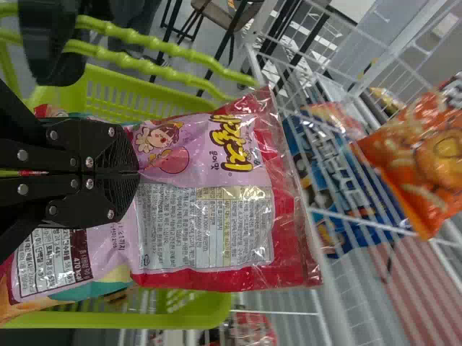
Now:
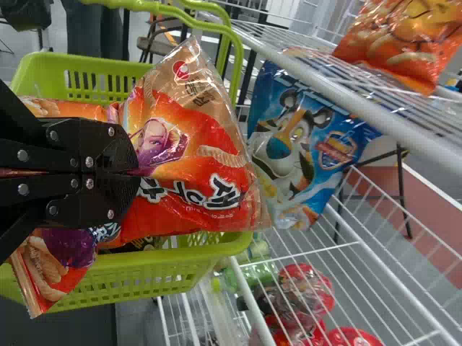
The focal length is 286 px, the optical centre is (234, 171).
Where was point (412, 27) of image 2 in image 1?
[436, 168]
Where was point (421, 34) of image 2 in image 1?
[443, 178]
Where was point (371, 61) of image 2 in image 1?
[388, 173]
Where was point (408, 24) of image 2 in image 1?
[434, 161]
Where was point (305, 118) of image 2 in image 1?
[308, 191]
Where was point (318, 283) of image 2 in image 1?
[266, 338]
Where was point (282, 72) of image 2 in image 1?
[305, 132]
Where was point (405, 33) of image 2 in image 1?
[428, 169]
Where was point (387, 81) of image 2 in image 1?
[392, 205]
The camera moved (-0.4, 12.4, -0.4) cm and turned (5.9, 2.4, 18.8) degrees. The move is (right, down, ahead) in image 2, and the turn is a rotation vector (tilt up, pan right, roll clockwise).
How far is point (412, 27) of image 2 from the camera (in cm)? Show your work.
Same point in image 1: (436, 168)
Lens distortion: small
Without the rotation = (436, 168) rotated by (-5.9, -2.4, -18.8) degrees = (411, 136)
Shift in y = 136 - 27 = 109 px
Pixels from centre = 136 - 171 = -35 px
Depth = (focal length · move down - pixels from centre · move ahead) / shift = (286 · 12.4 - (-35) · (-0.4)) / 109 = (3546.4 - 14) / 109 = 3532.4 / 109 = 32.4 cm
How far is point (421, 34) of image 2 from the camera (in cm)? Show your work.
Same point in image 1: (443, 178)
Lens distortion: small
Without the rotation = (443, 178) rotated by (-5.9, -2.4, -18.8) degrees = (421, 143)
Shift in y = 143 - 34 = 109 px
Pixels from centre = 143 - 171 = -28 px
Depth = (focal length · move down - pixels from centre · move ahead) / shift = (286 · 12.4 - (-28) · (-0.4)) / 109 = (3546.4 - 11.2) / 109 = 3535.2 / 109 = 32.4 cm
